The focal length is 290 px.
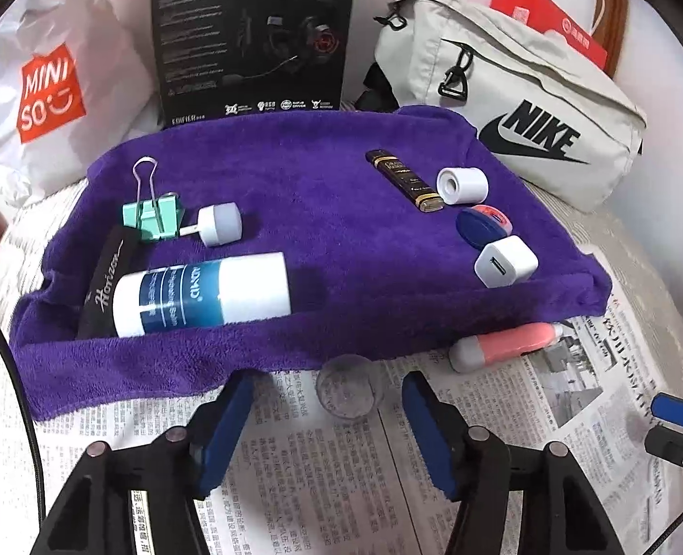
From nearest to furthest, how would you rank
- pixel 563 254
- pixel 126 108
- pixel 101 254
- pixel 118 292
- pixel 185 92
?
pixel 118 292 < pixel 101 254 < pixel 563 254 < pixel 126 108 < pixel 185 92

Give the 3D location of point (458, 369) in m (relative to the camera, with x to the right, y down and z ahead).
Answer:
(0.058, 0.044, 0.130)

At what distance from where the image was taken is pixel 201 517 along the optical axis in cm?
7.7

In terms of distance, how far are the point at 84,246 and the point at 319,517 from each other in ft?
0.64

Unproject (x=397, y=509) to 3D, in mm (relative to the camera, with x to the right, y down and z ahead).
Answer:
(24, 93, 90)

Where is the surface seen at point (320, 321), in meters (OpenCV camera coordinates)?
(-0.007, 0.015, 0.101)

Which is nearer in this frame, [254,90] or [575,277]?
[575,277]

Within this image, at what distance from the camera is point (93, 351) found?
0.08 meters

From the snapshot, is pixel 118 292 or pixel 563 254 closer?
pixel 118 292

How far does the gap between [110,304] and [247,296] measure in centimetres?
8.5

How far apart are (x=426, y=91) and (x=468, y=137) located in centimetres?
7.0

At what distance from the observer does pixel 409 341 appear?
119 millimetres

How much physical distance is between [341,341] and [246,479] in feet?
0.23

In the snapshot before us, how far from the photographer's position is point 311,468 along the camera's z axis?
99mm

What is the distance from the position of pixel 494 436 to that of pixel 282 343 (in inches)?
3.00

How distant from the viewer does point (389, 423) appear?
11.4 cm

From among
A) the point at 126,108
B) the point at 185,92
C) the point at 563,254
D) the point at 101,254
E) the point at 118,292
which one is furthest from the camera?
the point at 185,92

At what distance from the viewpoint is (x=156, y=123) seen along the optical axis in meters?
0.26

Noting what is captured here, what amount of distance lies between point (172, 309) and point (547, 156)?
1.191ft

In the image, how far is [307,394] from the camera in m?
0.12

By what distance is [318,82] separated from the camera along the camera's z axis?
281 mm

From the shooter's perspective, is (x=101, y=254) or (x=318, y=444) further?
(x=101, y=254)

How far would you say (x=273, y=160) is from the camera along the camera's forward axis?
0.23 meters
